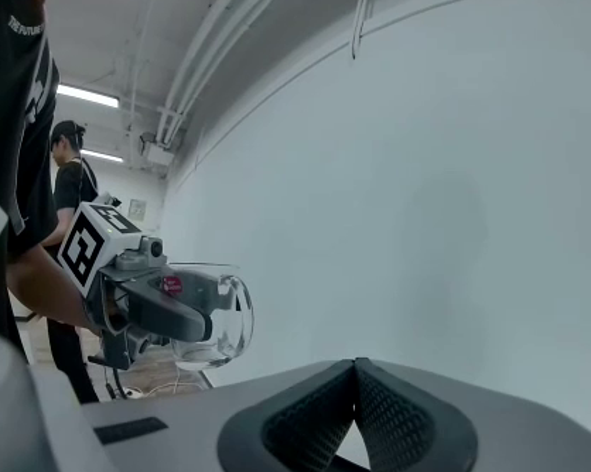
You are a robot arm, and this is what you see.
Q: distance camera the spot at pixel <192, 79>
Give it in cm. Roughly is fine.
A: 187 cm
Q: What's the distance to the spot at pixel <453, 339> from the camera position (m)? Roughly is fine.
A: 0.34 m
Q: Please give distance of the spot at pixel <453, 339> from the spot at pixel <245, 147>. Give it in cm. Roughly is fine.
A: 147 cm
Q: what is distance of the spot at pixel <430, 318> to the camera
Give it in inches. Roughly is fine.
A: 15 in
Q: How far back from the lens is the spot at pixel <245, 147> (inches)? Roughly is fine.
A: 54 in
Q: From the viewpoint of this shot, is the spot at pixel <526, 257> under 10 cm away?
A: no
